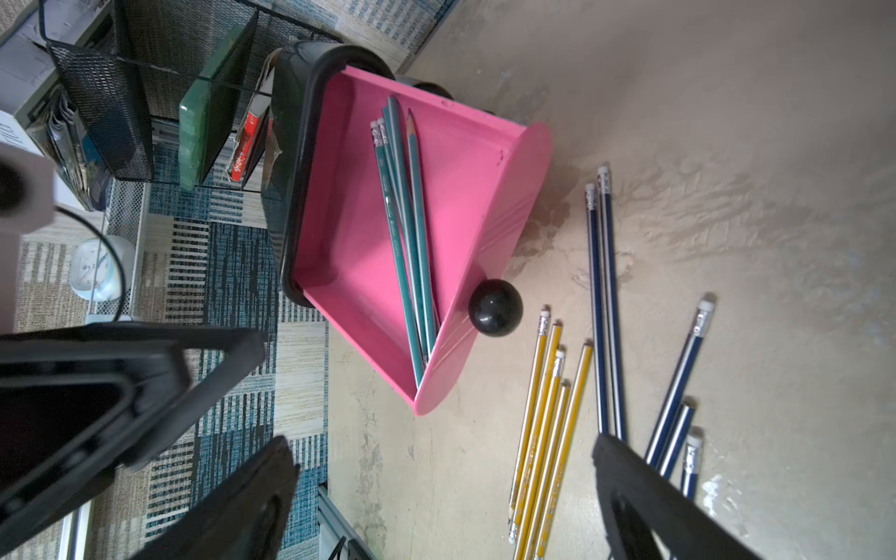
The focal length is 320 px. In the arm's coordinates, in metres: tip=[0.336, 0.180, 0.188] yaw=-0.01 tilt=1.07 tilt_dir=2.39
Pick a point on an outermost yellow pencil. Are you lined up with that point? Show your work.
Outermost yellow pencil: pixel (555, 327)
Where the gripper would land if lowered straight down: (667, 397)
Error right in the picture ≈ -0.074 m
Error up in the picture ≈ 0.041 m
Picture right, in the arm's axes = (cos(yaw), sin(yaw)) = (cos(-0.01), sin(-0.01)) = (1.000, -0.010)
Picture up, in the arm's axes = (-sin(yaw), cos(yaw)) = (0.010, 1.000)
Move = error right * picture right + error up * picture up = -0.074 * (1.000, -0.010) + 0.041 * (0.010, 1.000) = (-0.074, 0.042) m
Target = tip + move = (0.336, 0.180) + (-0.074, 0.042) = (0.262, 0.222) m
Distance to move = sqrt((-0.074)^2 + 0.042^2) = 0.085 m
Lined up (within 0.02 m)? 0.085 >= 0.02, so no
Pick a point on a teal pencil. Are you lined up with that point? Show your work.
Teal pencil: pixel (374, 127)
Where the gripper would land if lowered straight down: (667, 397)
Error right in the picture ≈ -0.126 m
Error up in the picture ≈ 0.180 m
Picture right, in the arm's axes = (cos(yaw), sin(yaw)) = (cos(-0.01), sin(-0.01)) = (1.000, -0.010)
Picture up, in the arm's axes = (-sin(yaw), cos(yaw)) = (0.010, 1.000)
Move = error right * picture right + error up * picture up = -0.126 * (1.000, -0.010) + 0.180 * (0.010, 1.000) = (-0.124, 0.181) m
Target = tip + move = (0.336, 0.180) + (-0.124, 0.181) = (0.212, 0.361) m
Distance to move = sqrt((-0.124)^2 + 0.181^2) = 0.219 m
Lined up (within 0.02 m)? 0.219 >= 0.02, so no
